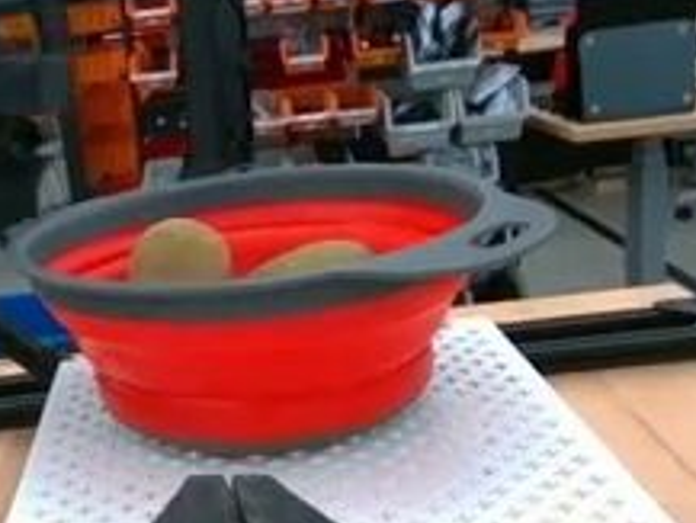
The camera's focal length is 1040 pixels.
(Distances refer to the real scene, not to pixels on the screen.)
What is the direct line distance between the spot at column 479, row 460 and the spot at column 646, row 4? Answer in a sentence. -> The distance from the spot at column 479, row 460 to the spot at column 646, row 4 is 2.3 m.
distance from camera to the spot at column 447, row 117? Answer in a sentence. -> In this image, the depth of the spot at column 447, row 117 is roughly 2.5 m.
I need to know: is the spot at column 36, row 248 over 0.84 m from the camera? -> No
